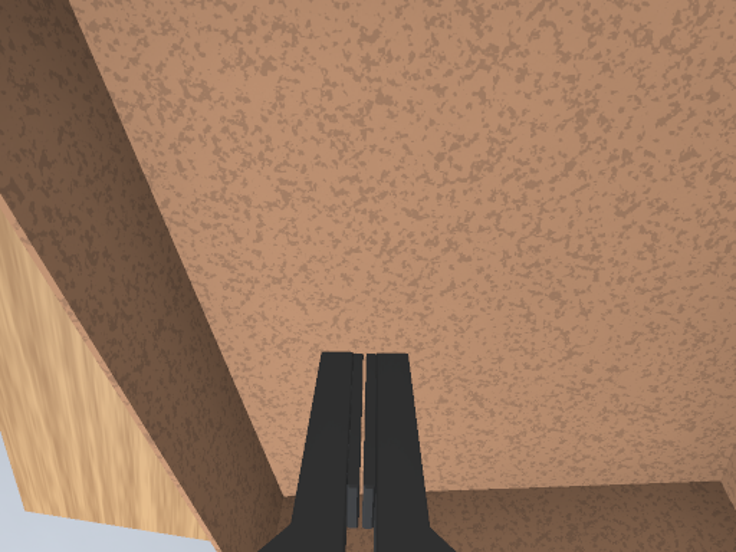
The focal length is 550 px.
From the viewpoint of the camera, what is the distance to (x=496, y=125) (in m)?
0.168

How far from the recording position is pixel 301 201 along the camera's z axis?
0.188 metres

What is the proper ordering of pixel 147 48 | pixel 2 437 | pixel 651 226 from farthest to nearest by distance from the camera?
pixel 2 437
pixel 651 226
pixel 147 48

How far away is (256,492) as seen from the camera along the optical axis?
26.1 centimetres

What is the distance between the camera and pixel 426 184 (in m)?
0.182

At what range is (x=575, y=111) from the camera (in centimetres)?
16.4

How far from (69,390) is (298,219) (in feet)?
0.509

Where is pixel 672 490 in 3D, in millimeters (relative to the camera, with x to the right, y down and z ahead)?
(151, 106, 270)

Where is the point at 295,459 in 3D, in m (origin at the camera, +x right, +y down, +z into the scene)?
(-0.037, 0.094, 0.279)

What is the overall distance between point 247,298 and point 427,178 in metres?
0.086

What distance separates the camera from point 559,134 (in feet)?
0.554

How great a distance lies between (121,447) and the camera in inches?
11.27

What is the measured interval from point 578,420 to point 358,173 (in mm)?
157

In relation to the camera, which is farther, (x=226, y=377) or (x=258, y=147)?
(x=226, y=377)

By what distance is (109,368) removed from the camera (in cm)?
15.7

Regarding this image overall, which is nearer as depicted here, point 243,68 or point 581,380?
point 243,68

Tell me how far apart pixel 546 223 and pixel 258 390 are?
14.5cm

